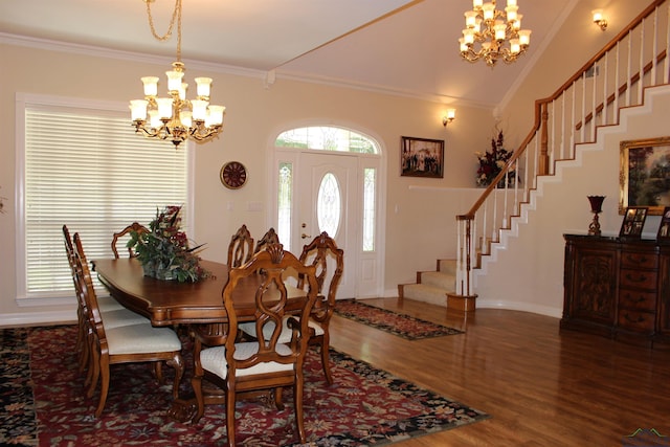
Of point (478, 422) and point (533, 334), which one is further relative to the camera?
point (533, 334)

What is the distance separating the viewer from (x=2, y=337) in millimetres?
4988

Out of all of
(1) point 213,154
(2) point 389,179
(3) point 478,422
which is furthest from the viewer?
(2) point 389,179

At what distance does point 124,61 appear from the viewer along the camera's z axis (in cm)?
591

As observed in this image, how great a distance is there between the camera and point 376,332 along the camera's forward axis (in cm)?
555

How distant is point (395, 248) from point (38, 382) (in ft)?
16.3

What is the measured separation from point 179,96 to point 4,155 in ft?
8.25

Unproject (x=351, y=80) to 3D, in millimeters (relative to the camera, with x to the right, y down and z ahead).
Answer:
(213, -1881, 7273)

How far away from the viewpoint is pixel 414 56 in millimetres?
7270

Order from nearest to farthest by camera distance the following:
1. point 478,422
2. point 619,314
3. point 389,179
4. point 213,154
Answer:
point 478,422
point 619,314
point 213,154
point 389,179

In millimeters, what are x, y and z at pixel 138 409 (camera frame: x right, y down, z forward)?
(-1179, 1120, 3332)

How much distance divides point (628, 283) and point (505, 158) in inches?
133

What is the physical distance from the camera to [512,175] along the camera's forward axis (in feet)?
26.5

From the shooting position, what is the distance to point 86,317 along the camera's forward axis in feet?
11.4

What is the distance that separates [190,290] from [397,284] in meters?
4.87

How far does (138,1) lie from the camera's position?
4.44 metres

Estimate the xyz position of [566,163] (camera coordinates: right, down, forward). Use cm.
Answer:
(268, -69, 640)

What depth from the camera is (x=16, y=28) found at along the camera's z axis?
5.18 metres

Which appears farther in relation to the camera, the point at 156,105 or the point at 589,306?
the point at 589,306

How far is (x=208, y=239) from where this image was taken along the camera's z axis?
21.1 ft

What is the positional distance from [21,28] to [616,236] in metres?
6.19

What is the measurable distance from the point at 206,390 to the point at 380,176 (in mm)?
4886

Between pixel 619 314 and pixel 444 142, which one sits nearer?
pixel 619 314
